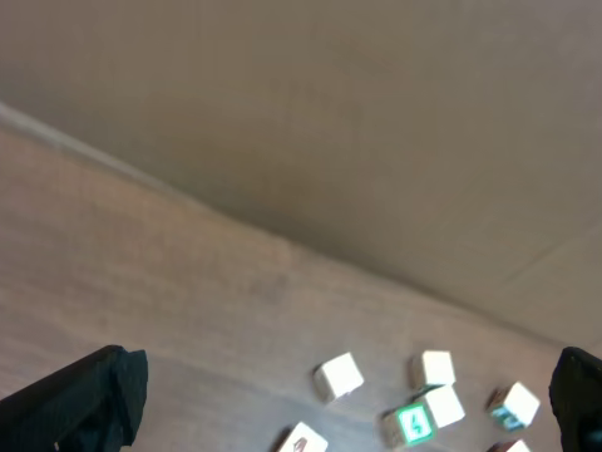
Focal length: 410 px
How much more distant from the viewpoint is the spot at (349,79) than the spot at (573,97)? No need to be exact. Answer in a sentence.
The extra depth of the spot at (349,79) over the spot at (573,97) is 2 inches.
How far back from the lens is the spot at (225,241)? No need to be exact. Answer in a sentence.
In camera coordinates, the spot at (225,241) has a depth of 18 inches.
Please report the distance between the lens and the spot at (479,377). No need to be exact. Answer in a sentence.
Seen from the camera, the spot at (479,377) lies at a depth of 17 inches.
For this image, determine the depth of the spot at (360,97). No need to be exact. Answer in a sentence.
Along the camera's viewing axis, the spot at (360,97) is 13 inches out.
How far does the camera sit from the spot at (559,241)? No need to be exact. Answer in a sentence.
The distance from the camera to the spot at (559,241) comes out to 15 inches.
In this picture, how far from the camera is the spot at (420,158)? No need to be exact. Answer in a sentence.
The z-distance from the camera to the spot at (420,158) is 14 inches.
